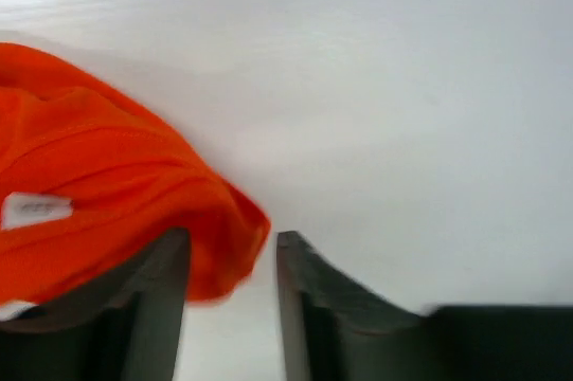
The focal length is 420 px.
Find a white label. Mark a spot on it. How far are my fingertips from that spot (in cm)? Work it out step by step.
Where the fingertips would meet: pixel (231, 236), depth: about 14.9 cm
White label: pixel (23, 210), depth: about 21.5 cm
Forward = object depth - fingertip depth = 21.5 - 14.9 = 6.6 cm
Right of the fingertips: about -11.1 cm
Down from the fingertips: about -0.6 cm
Straight-line distance = sqrt(forward^2 + right^2 + down^2) = sqrt(6.6^2 + (-11.1)^2 + (-0.6)^2) = 12.9 cm
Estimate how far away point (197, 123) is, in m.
0.241
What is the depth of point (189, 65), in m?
0.232
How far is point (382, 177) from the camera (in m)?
0.275
